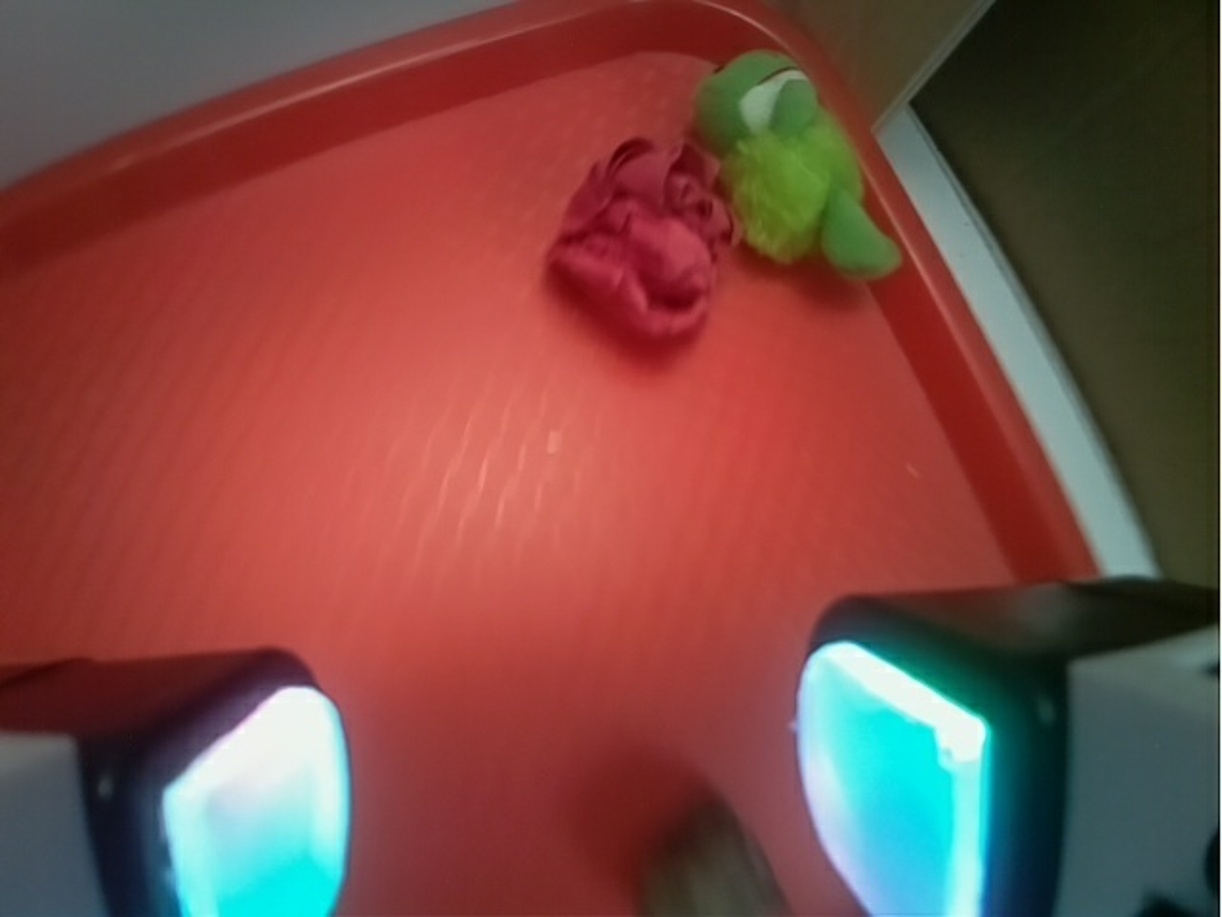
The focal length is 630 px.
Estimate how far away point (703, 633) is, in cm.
17.4
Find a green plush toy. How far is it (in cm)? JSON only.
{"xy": [791, 172], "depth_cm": 16.5}
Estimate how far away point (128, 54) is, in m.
0.17
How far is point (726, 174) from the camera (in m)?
0.18
